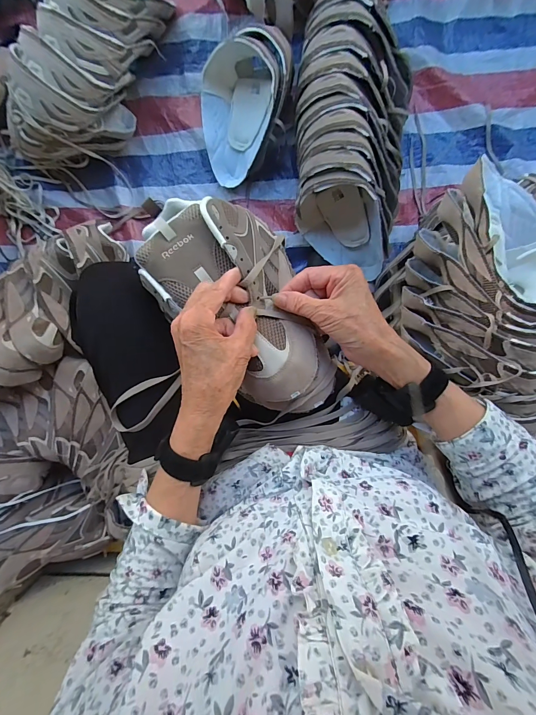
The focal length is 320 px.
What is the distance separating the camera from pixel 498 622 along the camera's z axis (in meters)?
0.18

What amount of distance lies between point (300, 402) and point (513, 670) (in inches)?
9.05

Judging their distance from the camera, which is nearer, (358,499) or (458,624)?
(458,624)

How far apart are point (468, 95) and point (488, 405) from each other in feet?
2.60

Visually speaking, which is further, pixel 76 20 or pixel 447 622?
pixel 76 20

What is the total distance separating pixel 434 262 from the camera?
1.725 feet

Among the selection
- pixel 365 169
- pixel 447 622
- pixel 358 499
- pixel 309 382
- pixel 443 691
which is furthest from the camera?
pixel 365 169

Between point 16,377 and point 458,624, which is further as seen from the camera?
point 16,377

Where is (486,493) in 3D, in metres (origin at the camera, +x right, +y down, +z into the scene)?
(0.218, 0.136, 0.317)

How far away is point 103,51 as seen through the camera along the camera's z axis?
0.62 meters

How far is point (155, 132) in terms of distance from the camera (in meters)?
0.79

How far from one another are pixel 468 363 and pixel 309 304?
364 mm

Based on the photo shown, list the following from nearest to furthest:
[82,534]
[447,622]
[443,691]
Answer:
[443,691] < [447,622] < [82,534]

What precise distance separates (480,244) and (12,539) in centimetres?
104.3

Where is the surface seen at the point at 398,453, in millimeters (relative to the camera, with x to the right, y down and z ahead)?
(162, 119, 395)

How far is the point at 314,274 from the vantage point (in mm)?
328

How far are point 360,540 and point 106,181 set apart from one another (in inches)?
36.30

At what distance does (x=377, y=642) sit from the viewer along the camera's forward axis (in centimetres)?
17.0

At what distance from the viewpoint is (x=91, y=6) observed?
59.7 cm

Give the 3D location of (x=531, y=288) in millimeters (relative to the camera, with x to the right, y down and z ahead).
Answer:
(449, -118, 541)

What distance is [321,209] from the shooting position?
711 mm

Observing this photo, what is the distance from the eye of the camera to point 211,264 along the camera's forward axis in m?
0.33

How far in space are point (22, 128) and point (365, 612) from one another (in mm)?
980
